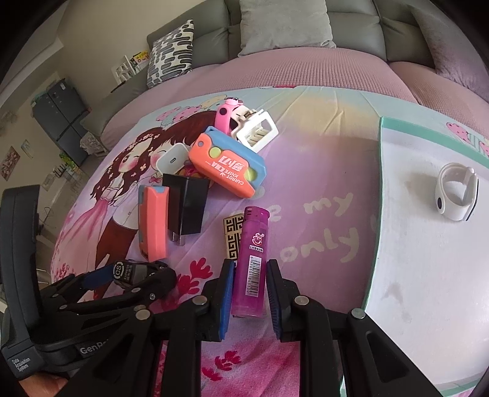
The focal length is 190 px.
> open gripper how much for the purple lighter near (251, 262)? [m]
0.018
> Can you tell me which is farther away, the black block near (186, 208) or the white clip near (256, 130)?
white clip
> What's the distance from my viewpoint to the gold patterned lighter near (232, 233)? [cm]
14.8
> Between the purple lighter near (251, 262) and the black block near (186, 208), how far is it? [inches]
2.9
